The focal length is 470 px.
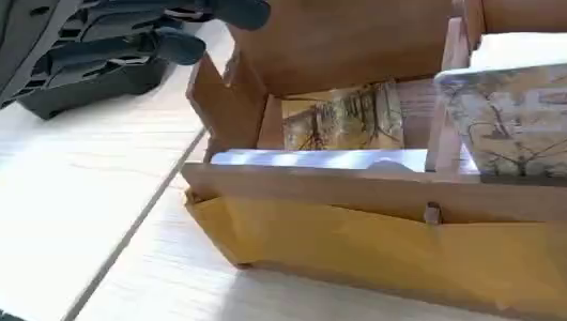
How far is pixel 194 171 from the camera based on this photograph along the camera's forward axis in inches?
6.80

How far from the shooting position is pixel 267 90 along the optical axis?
0.725ft

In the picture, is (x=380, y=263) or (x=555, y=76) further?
(x=380, y=263)

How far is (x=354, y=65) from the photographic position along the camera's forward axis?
19.6 cm

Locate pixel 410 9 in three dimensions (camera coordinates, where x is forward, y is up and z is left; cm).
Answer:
(16.8, 5.2, -4.4)

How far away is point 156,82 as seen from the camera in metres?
0.405

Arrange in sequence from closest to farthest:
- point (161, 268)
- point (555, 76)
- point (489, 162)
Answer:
point (555, 76) < point (489, 162) < point (161, 268)

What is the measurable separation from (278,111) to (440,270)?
0.102 m

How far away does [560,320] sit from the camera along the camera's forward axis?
14.7 cm

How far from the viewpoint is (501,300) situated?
0.152m

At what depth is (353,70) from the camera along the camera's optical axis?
19.8cm

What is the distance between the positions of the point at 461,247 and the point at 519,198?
0.091 ft

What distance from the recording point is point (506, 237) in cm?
12.9

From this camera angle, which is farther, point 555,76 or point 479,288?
point 479,288

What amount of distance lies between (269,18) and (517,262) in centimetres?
12.6

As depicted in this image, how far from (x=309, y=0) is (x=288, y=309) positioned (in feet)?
0.403

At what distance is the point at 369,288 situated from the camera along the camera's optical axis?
0.598 feet

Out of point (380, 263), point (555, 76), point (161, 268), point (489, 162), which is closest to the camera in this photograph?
point (555, 76)

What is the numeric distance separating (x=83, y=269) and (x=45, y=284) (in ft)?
0.089

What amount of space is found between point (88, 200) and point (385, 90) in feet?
0.738

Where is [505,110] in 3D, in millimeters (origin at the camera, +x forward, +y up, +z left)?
(89, 9, -41)

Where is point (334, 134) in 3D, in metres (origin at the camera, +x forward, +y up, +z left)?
(0.198, 0.011, -0.021)
